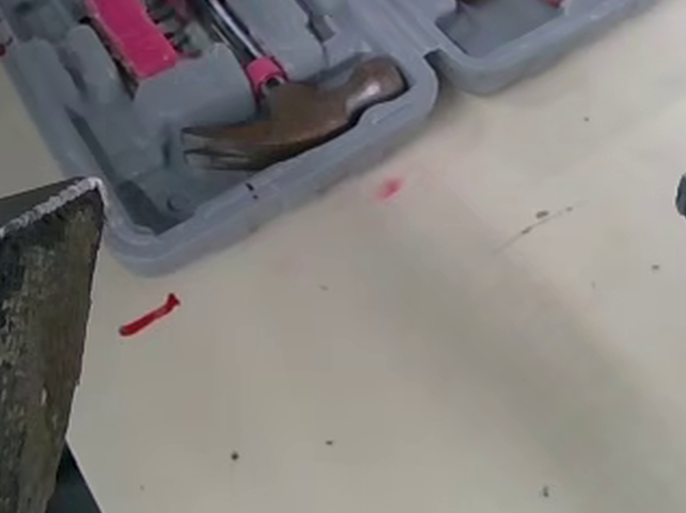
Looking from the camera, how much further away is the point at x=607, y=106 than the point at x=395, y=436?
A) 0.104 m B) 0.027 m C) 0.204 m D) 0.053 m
D
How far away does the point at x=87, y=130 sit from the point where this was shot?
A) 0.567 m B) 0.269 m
B
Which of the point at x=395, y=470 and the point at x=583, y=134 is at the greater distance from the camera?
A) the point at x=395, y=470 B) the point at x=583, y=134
B
